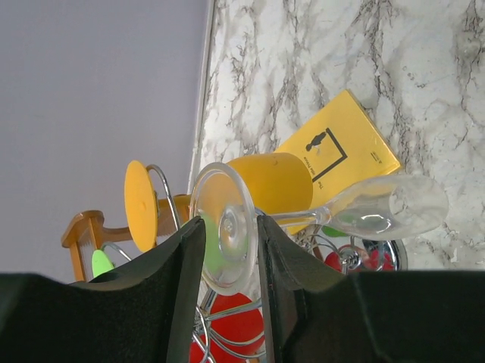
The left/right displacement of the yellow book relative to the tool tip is 0.159 meters to the right.
